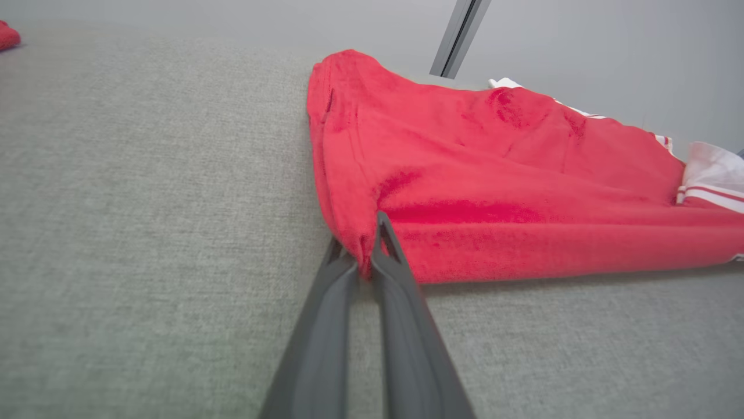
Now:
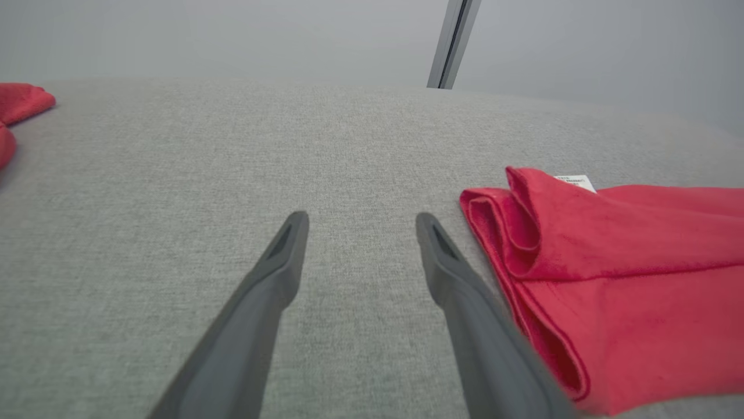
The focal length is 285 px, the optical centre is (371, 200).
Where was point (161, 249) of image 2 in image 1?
[137, 224]
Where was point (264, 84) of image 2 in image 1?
[264, 48]
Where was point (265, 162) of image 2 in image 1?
[265, 134]
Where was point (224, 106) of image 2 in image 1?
[218, 66]
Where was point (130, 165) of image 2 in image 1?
[104, 121]
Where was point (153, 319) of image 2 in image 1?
[124, 310]
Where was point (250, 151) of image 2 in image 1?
[248, 120]
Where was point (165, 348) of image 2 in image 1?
[138, 348]
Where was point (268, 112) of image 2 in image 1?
[268, 79]
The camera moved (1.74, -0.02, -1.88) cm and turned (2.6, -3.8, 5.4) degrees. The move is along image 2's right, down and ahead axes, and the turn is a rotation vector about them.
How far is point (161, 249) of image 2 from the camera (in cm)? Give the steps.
In image 1: (137, 224)
Lens distortion: small
With the camera's turn undone = (137, 224) rotated by (-2.6, 3.8, -5.4) degrees = (169, 256)
Parallax in x = 169 - 161 = 8 px, too small to triangulate
Estimated depth ≈ 14.1 cm
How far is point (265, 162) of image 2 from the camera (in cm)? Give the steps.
In image 1: (265, 134)
Lens distortion: small
With the camera's turn undone = (265, 134) rotated by (-2.6, 3.8, -5.4) degrees = (282, 158)
Parallax in x = 282 - 265 = 17 px
Pixels from centre = 282 - 371 = -89 px
Depth = (focal length * move right - pixels from centre * move ahead) / parallax = (285 * 1.74 - (-89) * (-1.88)) / 17 = (495.9 - 167.32) / 17 = 328.58 / 17 = 19.3 cm
